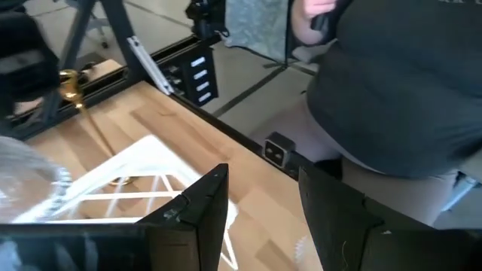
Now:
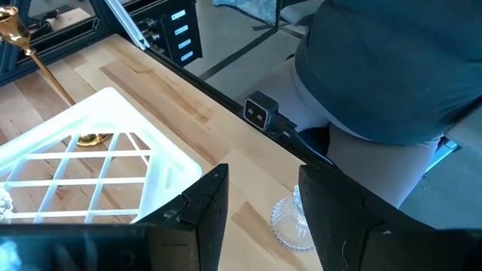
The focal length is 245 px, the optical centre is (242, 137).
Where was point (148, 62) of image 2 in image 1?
[172, 106]
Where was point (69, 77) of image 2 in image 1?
[103, 122]
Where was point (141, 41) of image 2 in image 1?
[166, 86]
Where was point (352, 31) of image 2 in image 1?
[360, 73]
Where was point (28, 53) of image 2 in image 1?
[78, 107]
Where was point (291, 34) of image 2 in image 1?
[302, 70]
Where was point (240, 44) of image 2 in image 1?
[252, 82]
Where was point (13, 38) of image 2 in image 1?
[69, 96]
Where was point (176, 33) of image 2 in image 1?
[195, 77]
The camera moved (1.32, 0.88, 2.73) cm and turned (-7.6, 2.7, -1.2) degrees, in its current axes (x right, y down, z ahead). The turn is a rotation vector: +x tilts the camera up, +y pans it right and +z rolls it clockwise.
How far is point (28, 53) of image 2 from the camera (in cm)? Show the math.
Match in image 1: (78, 107)
Lens distortion: small
Without the rotation = (78, 107) rotated by (7.6, -2.7, 1.2) degrees = (57, 68)
Disparity in x = 57 - 28 = 29 px
Pixels from centre = 57 - 242 = -185 px
Depth = (focal length * move right - pixels from centre * move ahead) / disparity = (245 * 1.32 - (-185) * 2.73) / 29 = (323.4 - (-505.05)) / 29 = 828.45 / 29 = 28.6 cm
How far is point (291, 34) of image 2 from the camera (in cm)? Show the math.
Match in image 1: (302, 70)
Lens distortion: small
Without the rotation = (302, 70) rotated by (7.6, -2.7, 1.2) degrees = (294, 36)
Disparity in x = 294 - 291 = 3 px, too small to triangulate
Depth by eye: about 221.3 cm
